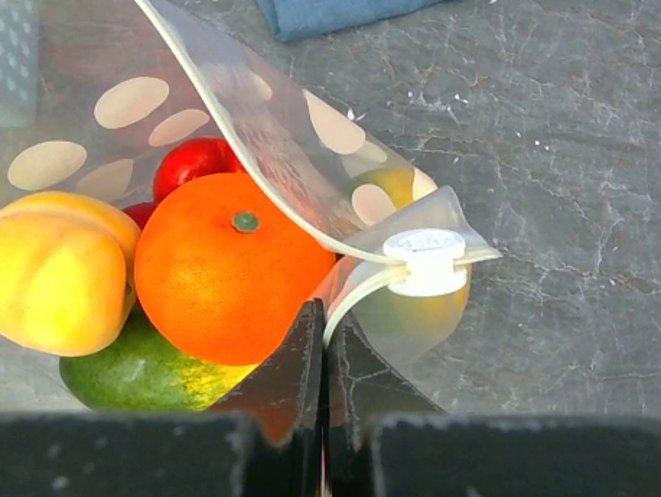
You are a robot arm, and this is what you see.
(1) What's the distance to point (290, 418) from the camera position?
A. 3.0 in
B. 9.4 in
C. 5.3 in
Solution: A
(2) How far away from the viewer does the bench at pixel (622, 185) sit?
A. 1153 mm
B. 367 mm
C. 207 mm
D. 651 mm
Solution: B
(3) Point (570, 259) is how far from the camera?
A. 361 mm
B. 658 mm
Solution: A
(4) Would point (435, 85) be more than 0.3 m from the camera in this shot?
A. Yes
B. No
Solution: A
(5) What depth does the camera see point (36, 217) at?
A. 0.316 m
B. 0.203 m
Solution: B
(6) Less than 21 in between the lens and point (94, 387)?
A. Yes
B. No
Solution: A
